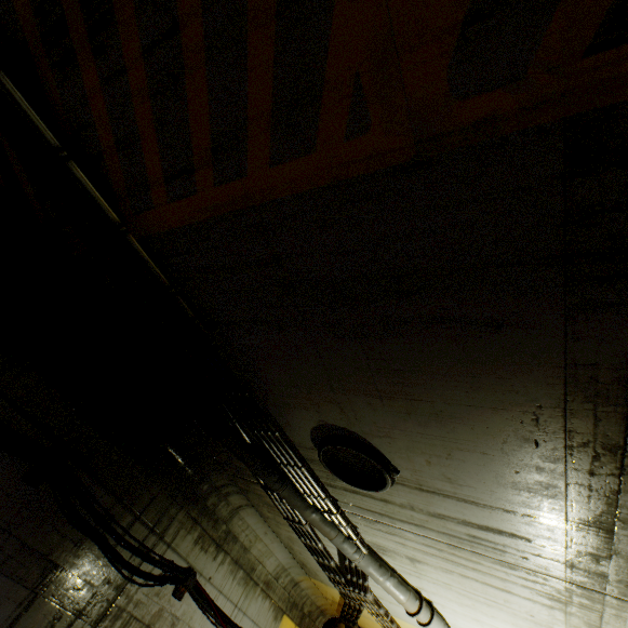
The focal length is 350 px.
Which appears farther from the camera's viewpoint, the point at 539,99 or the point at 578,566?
the point at 578,566

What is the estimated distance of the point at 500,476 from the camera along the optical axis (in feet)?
8.75

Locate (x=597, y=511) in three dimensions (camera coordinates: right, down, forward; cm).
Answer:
(202, 141, 243)

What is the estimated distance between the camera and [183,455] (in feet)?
17.6

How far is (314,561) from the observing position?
6501 millimetres

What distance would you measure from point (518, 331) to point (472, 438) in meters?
1.07

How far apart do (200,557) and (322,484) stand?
305 cm

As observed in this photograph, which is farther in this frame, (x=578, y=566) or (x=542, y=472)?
(x=578, y=566)

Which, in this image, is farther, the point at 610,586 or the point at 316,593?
the point at 316,593

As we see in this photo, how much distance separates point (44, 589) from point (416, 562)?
4391 millimetres

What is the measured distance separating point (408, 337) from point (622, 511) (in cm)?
190

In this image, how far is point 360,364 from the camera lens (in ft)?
8.61

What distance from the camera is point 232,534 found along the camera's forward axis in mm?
6214

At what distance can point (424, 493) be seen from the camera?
3316mm

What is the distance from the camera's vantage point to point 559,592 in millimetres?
3300

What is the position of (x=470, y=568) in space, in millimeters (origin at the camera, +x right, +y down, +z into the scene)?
(1747, 2830, 3812)

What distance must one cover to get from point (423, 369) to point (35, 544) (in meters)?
4.68

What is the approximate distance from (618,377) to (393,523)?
3129 millimetres

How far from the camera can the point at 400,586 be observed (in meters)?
4.74

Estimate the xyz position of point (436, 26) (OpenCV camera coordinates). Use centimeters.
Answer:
(46, -108, 131)

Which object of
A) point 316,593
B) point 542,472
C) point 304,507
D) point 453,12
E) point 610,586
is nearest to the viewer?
point 453,12

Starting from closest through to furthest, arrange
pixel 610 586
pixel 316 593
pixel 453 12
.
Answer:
pixel 453 12
pixel 610 586
pixel 316 593

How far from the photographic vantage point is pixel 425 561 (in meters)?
4.25
